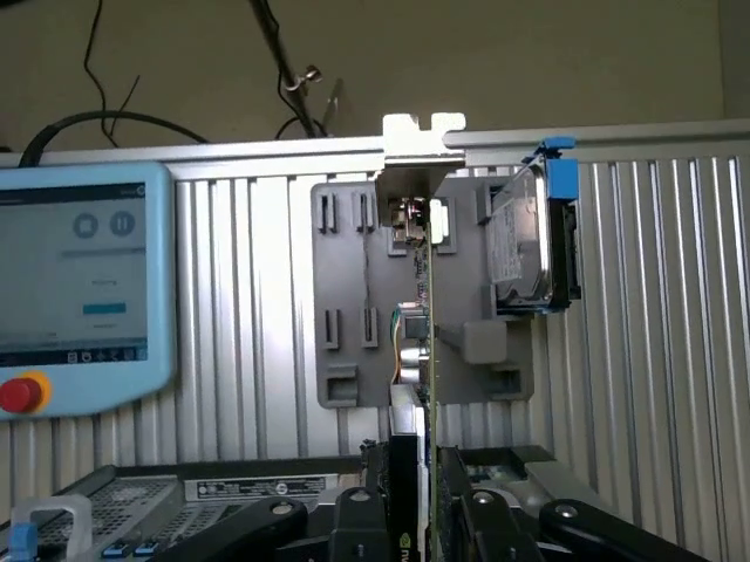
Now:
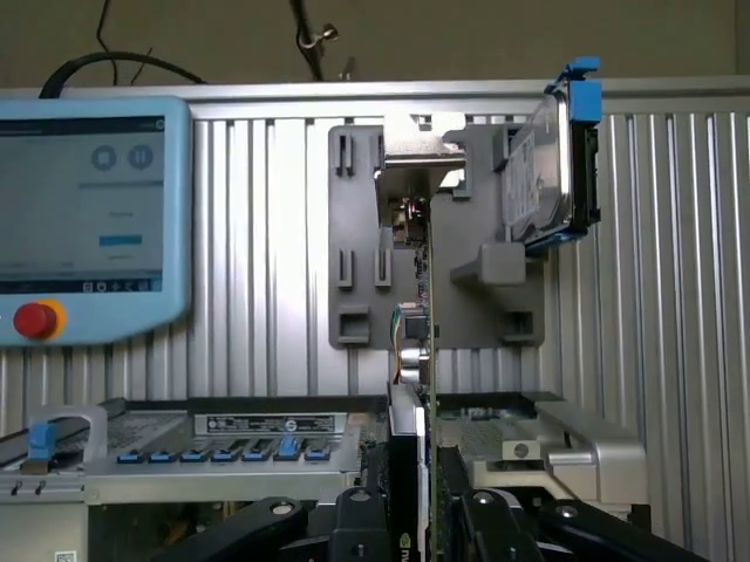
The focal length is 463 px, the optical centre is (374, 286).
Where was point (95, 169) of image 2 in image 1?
[77, 237]
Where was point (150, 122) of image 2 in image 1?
[131, 188]
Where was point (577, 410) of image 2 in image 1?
[566, 475]
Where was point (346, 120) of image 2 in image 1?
[328, 176]
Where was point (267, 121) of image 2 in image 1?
[249, 179]
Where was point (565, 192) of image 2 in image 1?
[545, 268]
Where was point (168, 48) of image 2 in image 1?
[156, 76]
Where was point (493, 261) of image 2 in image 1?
[475, 341]
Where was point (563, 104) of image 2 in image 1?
[540, 179]
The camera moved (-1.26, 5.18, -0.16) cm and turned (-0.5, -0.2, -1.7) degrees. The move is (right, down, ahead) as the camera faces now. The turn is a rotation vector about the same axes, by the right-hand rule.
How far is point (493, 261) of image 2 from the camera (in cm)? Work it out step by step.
In image 1: (475, 341)
Lens distortion: small
Corrected for the turn = (475, 341) rotated by (0.5, 0.2, 1.7) degrees = (475, 340)
Parallax in y = 340 - 261 = 79 px
Pixels from centre = 340 - 286 = 54 px
Depth = (focal length × move down - pixels from centre × move ahead) / parallax = (463 × 5.18 - 54 × (-0.16)) / 79 = (2398.34 - (-8.64)) / 79 = 2406.98 / 79 = 30.5 cm
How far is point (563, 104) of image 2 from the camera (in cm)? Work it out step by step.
In image 1: (540, 179)
Lens distortion: small
Corrected for the turn = (540, 179) rotated by (0.5, 0.2, 1.7) degrees = (545, 180)
Parallax in y = 180 - 104 = 76 px
Pixels from centre = 180 - 286 = -106 px
Depth = (focal length × move down - pixels from centre × move ahead) / parallax = (463 × 5.18 - (-106) × (-0.16)) / 76 = (2398.34 - 16.96) / 76 = 2381.38 / 76 = 31.3 cm
